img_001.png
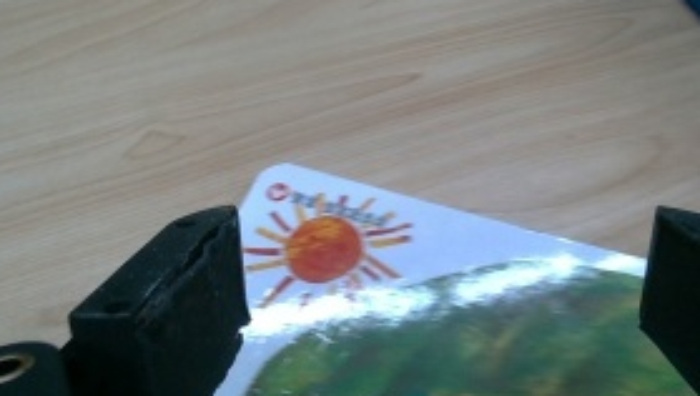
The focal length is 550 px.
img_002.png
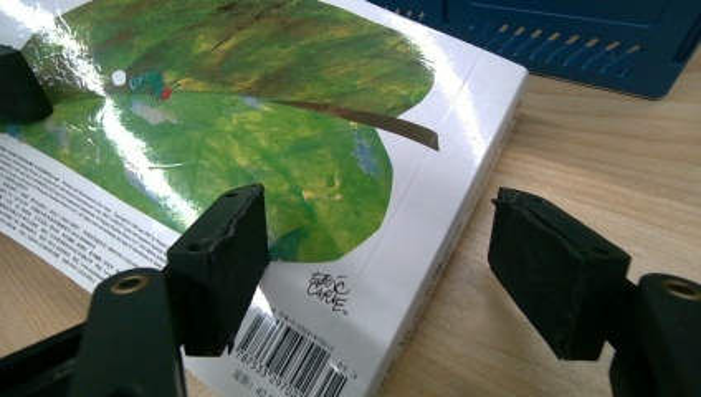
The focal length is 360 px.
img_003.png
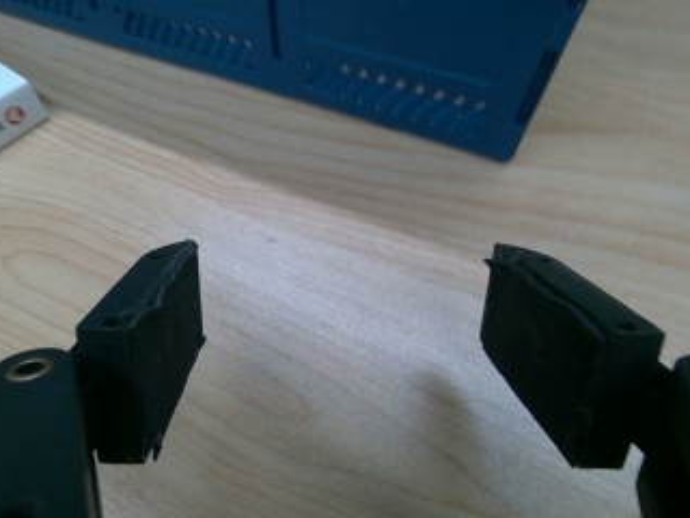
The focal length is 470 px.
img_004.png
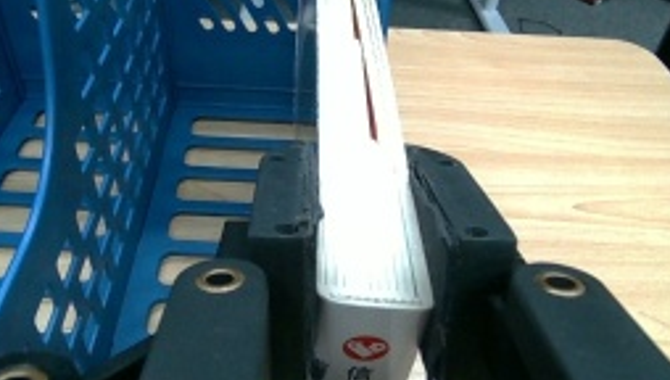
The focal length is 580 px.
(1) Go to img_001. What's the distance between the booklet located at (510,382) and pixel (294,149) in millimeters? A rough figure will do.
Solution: 110 mm
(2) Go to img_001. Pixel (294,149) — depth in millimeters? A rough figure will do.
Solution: 200 mm
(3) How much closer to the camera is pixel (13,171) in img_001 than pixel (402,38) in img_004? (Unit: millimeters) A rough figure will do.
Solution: 190 mm
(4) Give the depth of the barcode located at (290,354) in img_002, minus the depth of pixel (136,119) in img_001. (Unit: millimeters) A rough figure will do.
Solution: -127 mm
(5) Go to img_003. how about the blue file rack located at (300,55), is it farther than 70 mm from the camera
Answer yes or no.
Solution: yes
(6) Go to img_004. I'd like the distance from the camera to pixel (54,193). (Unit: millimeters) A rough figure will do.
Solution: 145 mm
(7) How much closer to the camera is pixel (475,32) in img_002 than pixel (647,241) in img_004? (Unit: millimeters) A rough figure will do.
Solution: 126 mm
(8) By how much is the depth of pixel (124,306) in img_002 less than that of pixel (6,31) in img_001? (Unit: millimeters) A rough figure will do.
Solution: 193 mm
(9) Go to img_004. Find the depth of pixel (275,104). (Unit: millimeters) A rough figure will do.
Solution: 313 mm
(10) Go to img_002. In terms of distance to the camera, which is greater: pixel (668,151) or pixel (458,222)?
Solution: pixel (668,151)
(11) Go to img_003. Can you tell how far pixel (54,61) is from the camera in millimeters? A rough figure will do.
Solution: 184 mm
